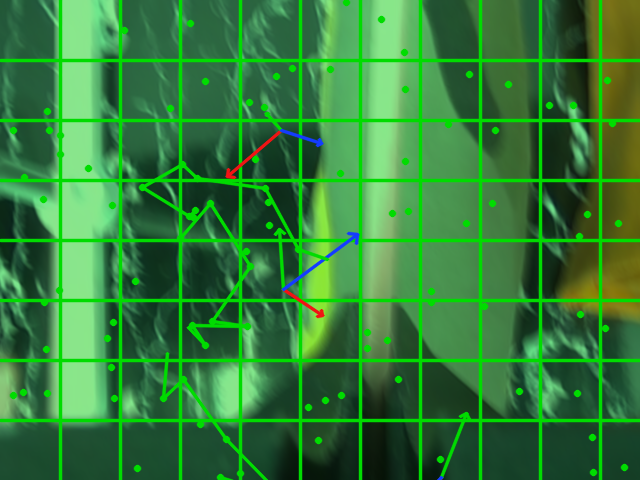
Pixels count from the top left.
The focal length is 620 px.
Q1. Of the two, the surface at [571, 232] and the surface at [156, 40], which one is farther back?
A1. Of the surface at [571, 232] and the surface at [156, 40], the more distant from the viewpoint is the surface at [156, 40].

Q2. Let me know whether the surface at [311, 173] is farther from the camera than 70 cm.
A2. no

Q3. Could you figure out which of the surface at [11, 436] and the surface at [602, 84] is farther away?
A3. Comparing the surface at [602, 84] and the surface at [11, 436], the more distant object is the surface at [602, 84].

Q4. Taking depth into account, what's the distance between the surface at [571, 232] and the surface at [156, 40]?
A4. Going straight from the surface at [571, 232] to the surface at [156, 40] covers 36.8 cm.

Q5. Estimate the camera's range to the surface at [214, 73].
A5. The depth of the surface at [214, 73] is 51.3 cm.

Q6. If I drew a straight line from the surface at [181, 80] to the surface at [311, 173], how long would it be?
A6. Measured in 3D, the distance from the surface at [181, 80] to the surface at [311, 173] is 13.8 cm.

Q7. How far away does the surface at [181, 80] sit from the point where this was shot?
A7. The image puts the surface at [181, 80] at a depth of 51.9 cm.

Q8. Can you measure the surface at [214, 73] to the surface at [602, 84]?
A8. Straight-line distance, the surface at [214, 73] to the surface at [602, 84]: 30.0 cm.

